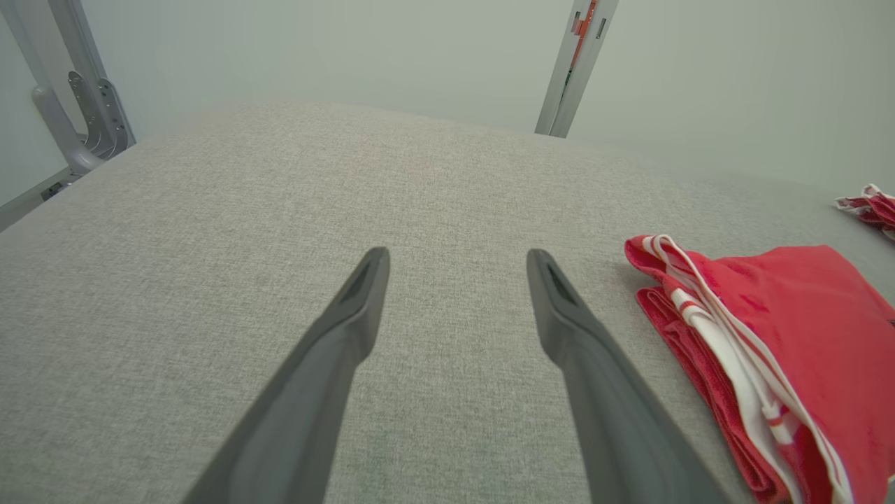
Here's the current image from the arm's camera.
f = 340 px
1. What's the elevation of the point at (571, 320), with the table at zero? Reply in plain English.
Its height is 10.9 cm.
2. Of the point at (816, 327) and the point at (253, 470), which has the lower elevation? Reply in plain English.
It's the point at (816, 327).
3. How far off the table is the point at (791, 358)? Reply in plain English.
It's 2.8 cm up.
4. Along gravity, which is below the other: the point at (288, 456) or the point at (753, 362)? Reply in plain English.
The point at (753, 362) is lower.
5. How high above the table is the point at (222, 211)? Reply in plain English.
Its height is 0.0 cm.
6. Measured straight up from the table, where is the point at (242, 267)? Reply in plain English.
Its height is 0.0 cm.
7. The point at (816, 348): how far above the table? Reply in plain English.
Its height is 2.7 cm.
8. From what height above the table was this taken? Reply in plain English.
It's 17.3 cm up.
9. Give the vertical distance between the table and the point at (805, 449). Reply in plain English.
It's 1.9 cm up.
